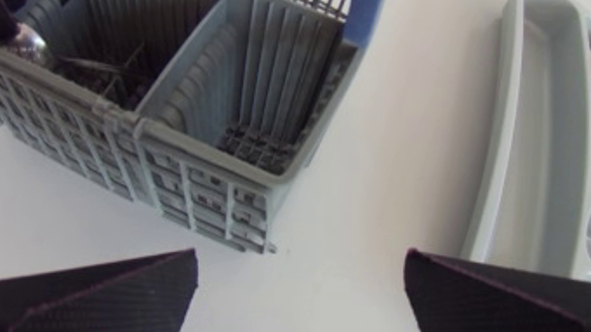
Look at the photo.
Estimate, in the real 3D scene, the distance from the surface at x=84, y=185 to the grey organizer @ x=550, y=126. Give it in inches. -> Around 14.7 inches, point to point.
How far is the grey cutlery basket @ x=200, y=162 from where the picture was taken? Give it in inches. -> It's about 5.1 inches away.
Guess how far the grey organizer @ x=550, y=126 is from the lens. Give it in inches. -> That's 11.9 inches.
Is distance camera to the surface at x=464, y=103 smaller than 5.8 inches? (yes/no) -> No
